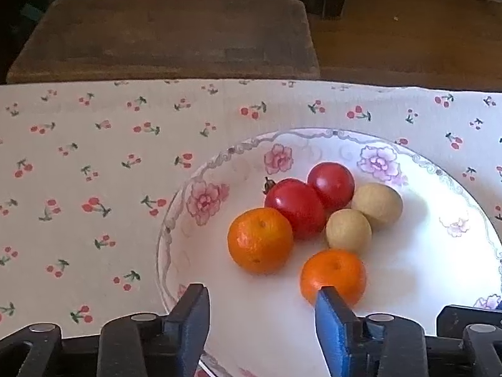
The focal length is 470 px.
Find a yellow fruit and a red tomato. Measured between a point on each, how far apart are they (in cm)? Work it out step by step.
Yellow fruit: pixel (348, 230), depth ~ 24.7 cm
Red tomato: pixel (289, 196), depth ~ 25.7 cm
Difference across the image ~ 3.6 cm
Depth difference = 25.7 - 24.7 = 1.0 cm
Straight-line distance = sqrt(difference across the image**2 + depth difference**2) = sqrt(3.6**2 + 1.0**2) = 3.7 cm
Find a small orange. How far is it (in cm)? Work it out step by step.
Pixel: (261, 236)
Edge pixels: (260, 207), (260, 274)
Size in the image = 274 - 207 = 67 px
Physical size ~ 3.4 cm
Distance from the camera = focal length * physical size / size in the image = 470 * 3.4 / 67 = 23.9 cm
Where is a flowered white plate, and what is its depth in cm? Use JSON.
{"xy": [441, 256], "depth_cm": 25.9}
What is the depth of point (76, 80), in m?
0.367
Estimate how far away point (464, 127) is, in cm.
36.0
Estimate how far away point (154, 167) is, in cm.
30.7
